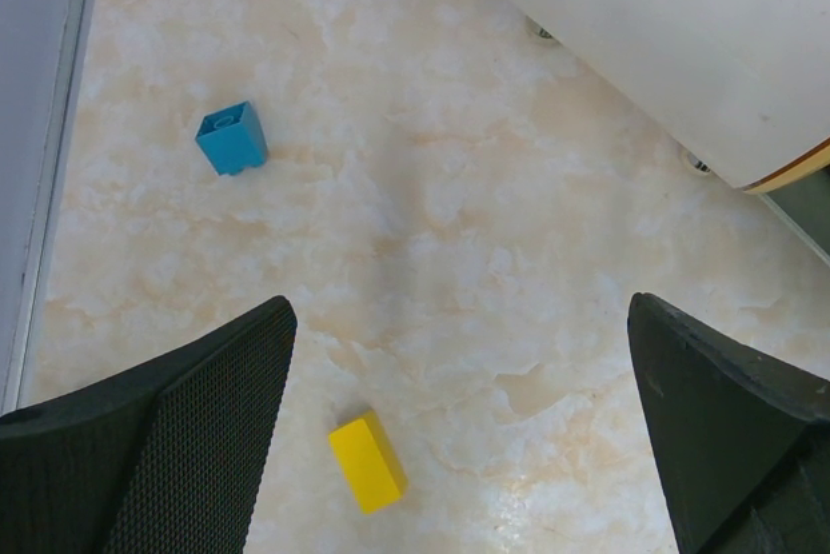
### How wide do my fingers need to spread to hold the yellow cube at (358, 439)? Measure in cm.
Approx. 3.0 cm.

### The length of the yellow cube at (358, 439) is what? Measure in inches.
Approx. 2.0 in.

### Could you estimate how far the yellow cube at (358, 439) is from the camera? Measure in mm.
Approx. 328 mm.

